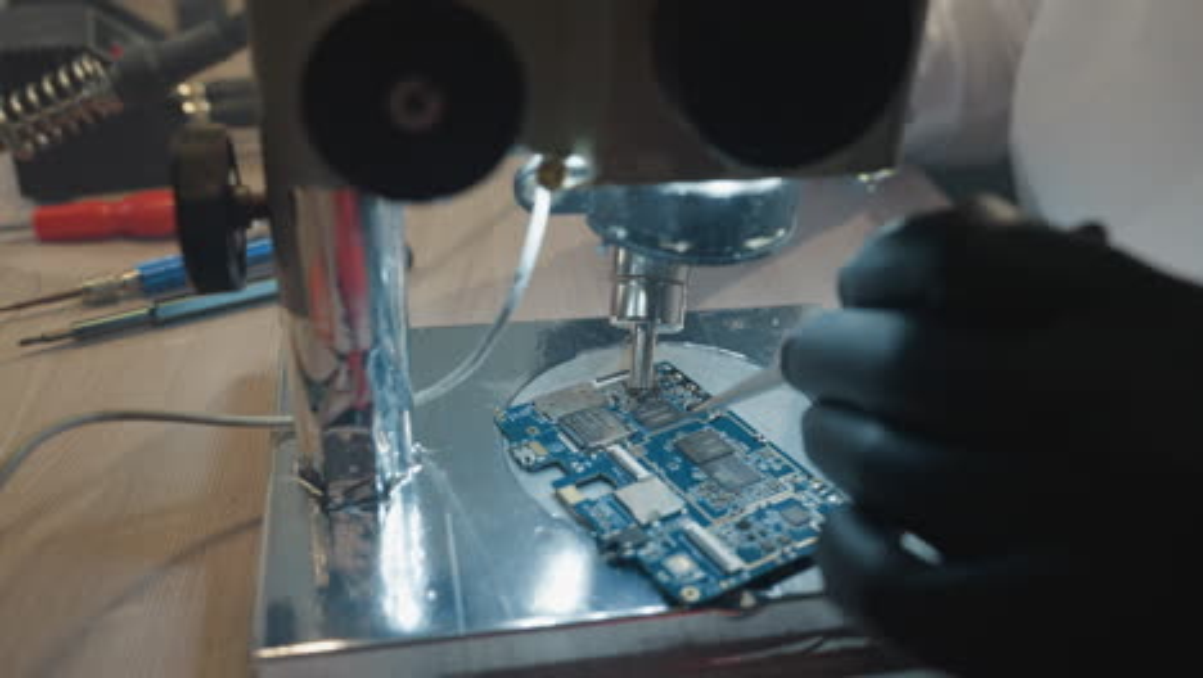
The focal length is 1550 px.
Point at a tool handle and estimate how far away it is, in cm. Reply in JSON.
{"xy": [109, 219], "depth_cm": 54.3}
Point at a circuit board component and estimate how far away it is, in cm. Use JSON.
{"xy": [672, 484], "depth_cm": 39.6}
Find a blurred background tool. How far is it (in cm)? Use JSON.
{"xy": [158, 314], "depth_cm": 49.5}
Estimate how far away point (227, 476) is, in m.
0.43
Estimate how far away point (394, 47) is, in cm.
30.5
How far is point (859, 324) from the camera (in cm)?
35.0
